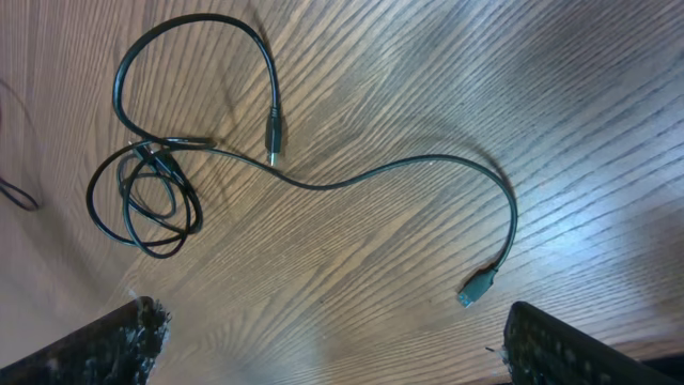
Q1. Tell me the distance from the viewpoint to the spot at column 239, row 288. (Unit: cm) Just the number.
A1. 44.1

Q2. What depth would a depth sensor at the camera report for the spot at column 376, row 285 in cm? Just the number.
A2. 34.0

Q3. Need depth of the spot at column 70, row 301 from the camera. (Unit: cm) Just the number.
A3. 73.7

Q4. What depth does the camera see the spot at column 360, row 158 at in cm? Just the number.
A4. 27.4

